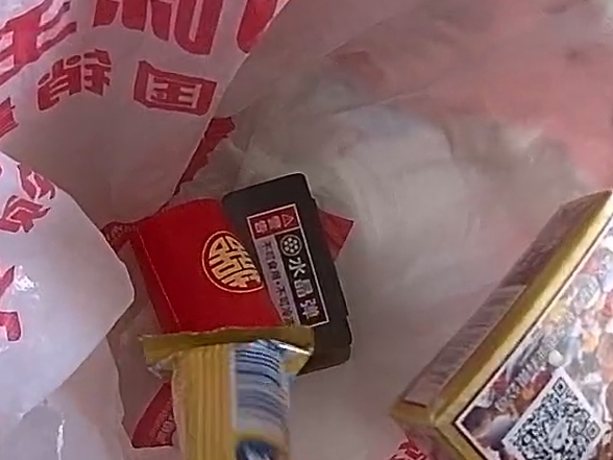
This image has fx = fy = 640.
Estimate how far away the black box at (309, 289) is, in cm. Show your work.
Actual size ≈ 10.5 cm
Endpoints: (257, 184), (346, 361)
Size in the image = √((346 − 257)² + (361 − 184)²) = 198 px
Distance = focal length × actual size / size in the image = 640 × 10.5 / 198 = 33.9 cm
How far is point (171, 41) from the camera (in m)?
0.16
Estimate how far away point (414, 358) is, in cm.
30.4
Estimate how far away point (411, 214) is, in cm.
29.9
